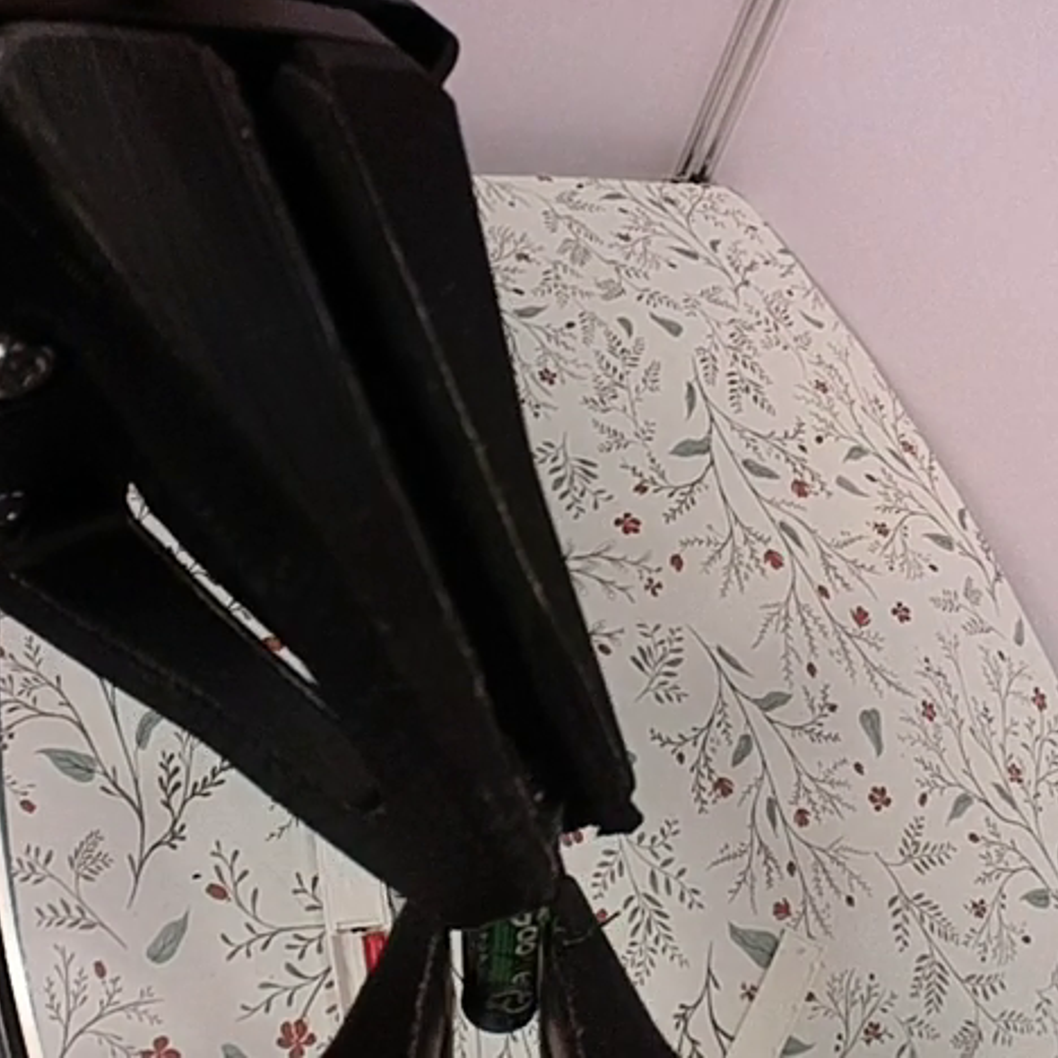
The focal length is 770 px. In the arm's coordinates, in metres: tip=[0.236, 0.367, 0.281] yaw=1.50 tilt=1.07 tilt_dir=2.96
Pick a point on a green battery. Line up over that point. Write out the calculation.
Green battery: at (503, 950)
Where the gripper would land: (492, 904)
Gap right in the image ≈ -0.001 m
Gap up in the image ≈ -0.007 m
Image right, in the arm's axes = (cos(yaw), sin(yaw)) = (cos(1.50), sin(1.50)) = (0.071, 0.997)
Image up, in the arm's axes = (-sin(yaw), cos(yaw)) = (-0.997, 0.071)
Move = gap right * image right + gap up * image up = -0.001 * (0.071, 0.997) + (-0.007) * (-0.997, 0.071) = (0.007, -0.001) m
New position = tip + move = (0.236, 0.367) + (0.007, -0.001) = (0.243, 0.366) m
Distance to move = sqrt(0.007^2 + (-0.001)^2) = 0.007 m
Lined up to begin with (within 0.02 m)? 0.007 < 0.02, so yes
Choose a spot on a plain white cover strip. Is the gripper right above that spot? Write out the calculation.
Plain white cover strip: at (783, 991)
Where the gripper would land: (492, 904)
Gap right in the image ≈ 0.209 m
Gap up in the image ≈ -0.028 m
Image right, in the arm's axes = (cos(yaw), sin(yaw)) = (cos(1.50), sin(1.50)) = (0.071, 0.997)
Image up, in the arm's axes = (-sin(yaw), cos(yaw)) = (-0.997, 0.071)
Move = gap right * image right + gap up * image up = 0.209 * (0.071, 0.997) + (-0.028) * (-0.997, 0.071) = (0.043, 0.206) m
New position = tip + move = (0.236, 0.367) + (0.043, 0.206) = (0.279, 0.573) m
Distance to move = sqrt(0.043^2 + 0.206^2) = 0.210 m
Lined up (within 0.02 m)? 0.210 >= 0.02, so no
